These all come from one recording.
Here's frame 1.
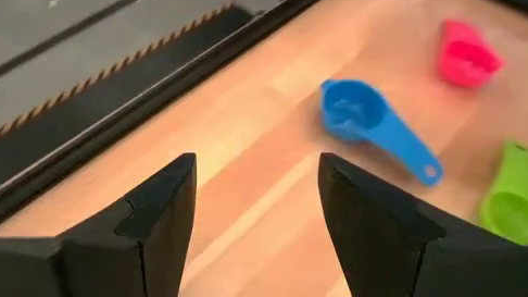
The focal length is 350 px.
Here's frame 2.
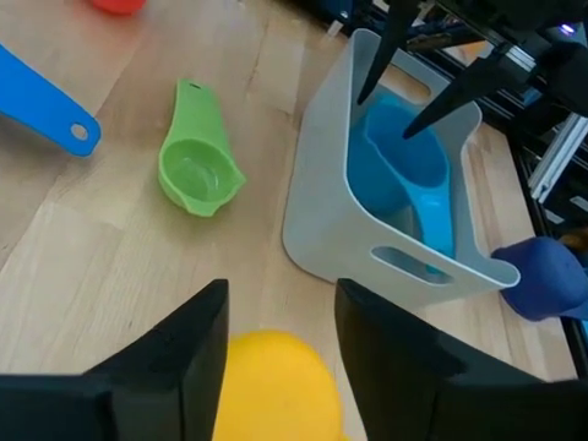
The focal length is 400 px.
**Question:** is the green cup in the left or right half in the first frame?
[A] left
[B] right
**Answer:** B

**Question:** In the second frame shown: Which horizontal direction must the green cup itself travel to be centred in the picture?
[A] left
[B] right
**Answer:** B

